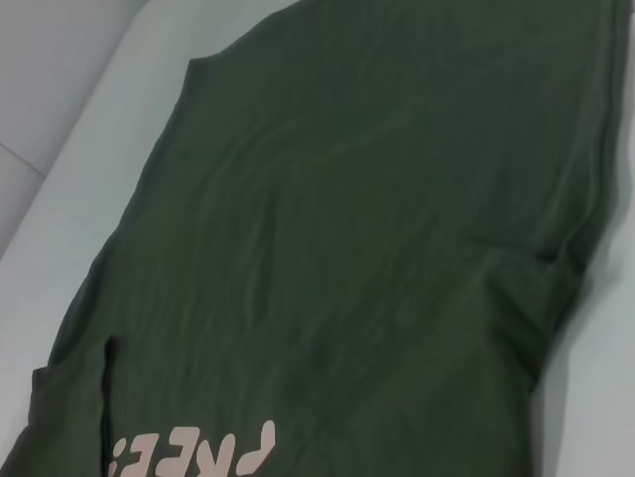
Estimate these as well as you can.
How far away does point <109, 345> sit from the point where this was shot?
0.62 m.
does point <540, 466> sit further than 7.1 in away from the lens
Yes.
